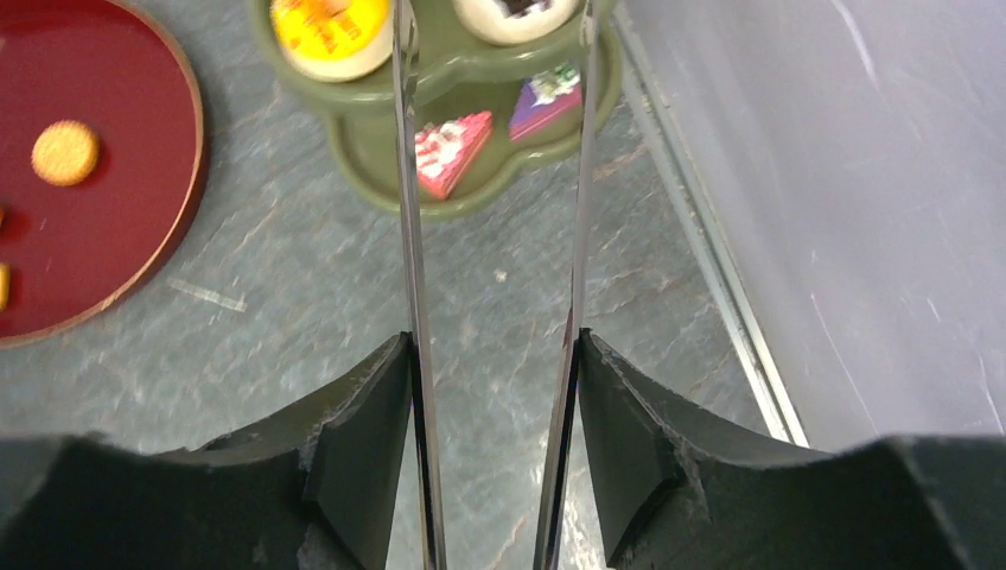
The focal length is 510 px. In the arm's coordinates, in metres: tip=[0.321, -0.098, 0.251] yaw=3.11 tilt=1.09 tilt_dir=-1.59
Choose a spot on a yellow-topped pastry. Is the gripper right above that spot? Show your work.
Yellow-topped pastry: pixel (330, 24)
Spot straight below the gripper: (507, 374)
Gap right in the image ≈ -0.087 m
Gap up in the image ≈ 0.171 m
Image right, in the arm's axes = (cos(yaw), sin(yaw)) = (cos(3.11), sin(3.11)) = (-1.000, 0.032)
Image up, in the arm's axes = (-sin(yaw), cos(yaw)) = (-0.032, -1.000)
Move = gap right * image right + gap up * image up = -0.087 * (-1.000, 0.032) + 0.171 * (-0.032, -1.000) = (0.082, -0.174) m
New position = tip + move = (0.321, -0.098) + (0.082, -0.174) = (0.403, -0.272) m
Length of the move = sqrt(0.082^2 + (-0.174)^2) = 0.192 m
Lined up (within 0.02 m)? 0.192 >= 0.02, so no
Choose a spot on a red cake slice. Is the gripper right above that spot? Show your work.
Red cake slice: pixel (451, 149)
Spot straight below the gripper: (507, 374)
Gap right in the image ≈ -0.040 m
Gap up in the image ≈ 0.162 m
Image right, in the arm's axes = (cos(yaw), sin(yaw)) = (cos(3.11), sin(3.11)) = (-1.000, 0.032)
Image up, in the arm's axes = (-sin(yaw), cos(yaw)) = (-0.032, -1.000)
Move = gap right * image right + gap up * image up = -0.040 * (-1.000, 0.032) + 0.162 * (-0.032, -1.000) = (0.035, -0.163) m
New position = tip + move = (0.321, -0.098) + (0.035, -0.163) = (0.356, -0.261) m
Length of the move = sqrt(0.035^2 + (-0.163)^2) = 0.167 m
Lined up (within 0.02 m)? 0.167 >= 0.02, so no
